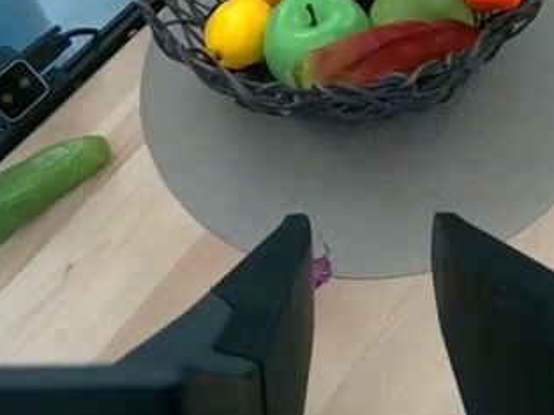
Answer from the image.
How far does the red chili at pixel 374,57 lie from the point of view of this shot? 35.3 centimetres
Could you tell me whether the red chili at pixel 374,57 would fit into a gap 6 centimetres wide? yes
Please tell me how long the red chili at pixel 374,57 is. 11.1 centimetres
